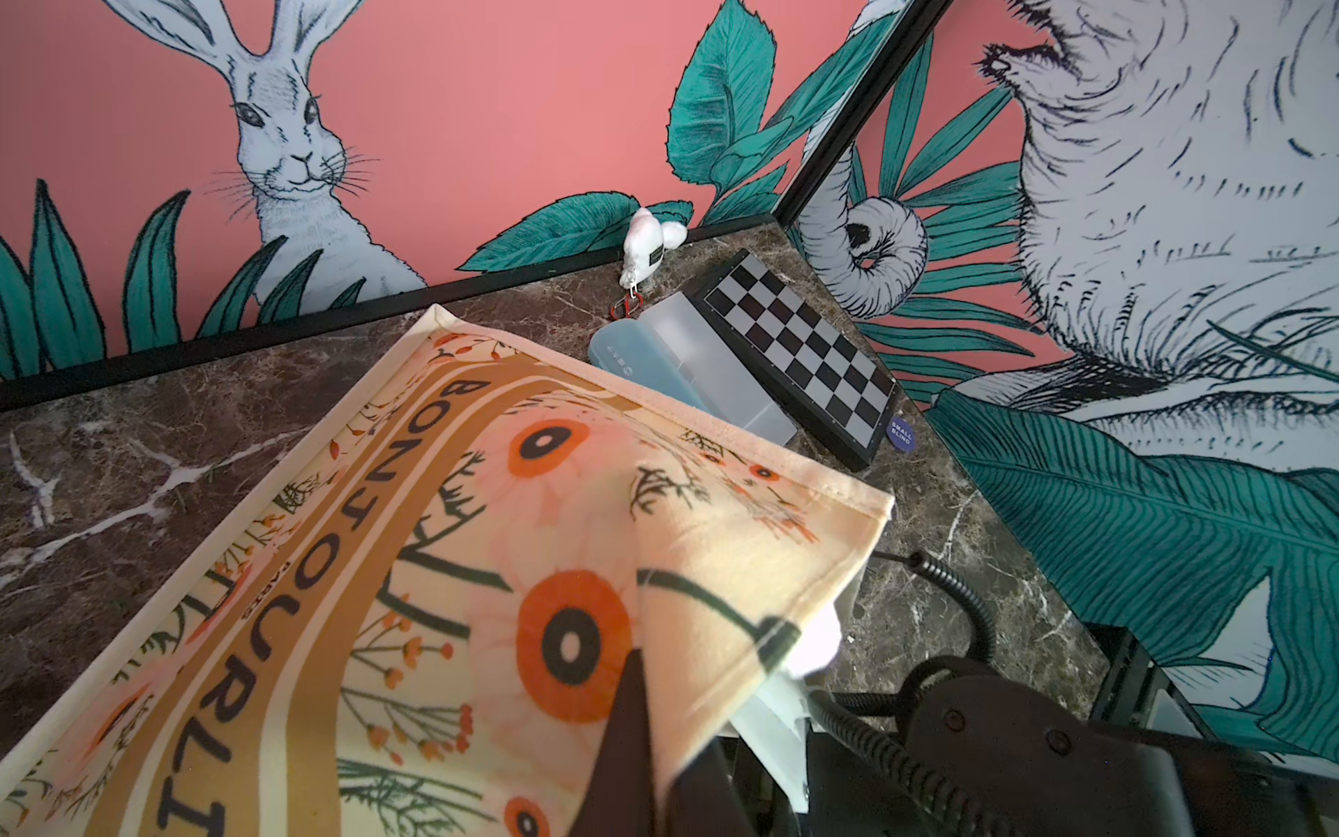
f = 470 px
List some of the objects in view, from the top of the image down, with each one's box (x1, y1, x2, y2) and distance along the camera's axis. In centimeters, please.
- white bird figurine: [619, 207, 687, 292]; 54.0 cm
- black white chessboard: [687, 250, 894, 470]; 58.4 cm
- purple round object: [886, 417, 916, 453]; 63.1 cm

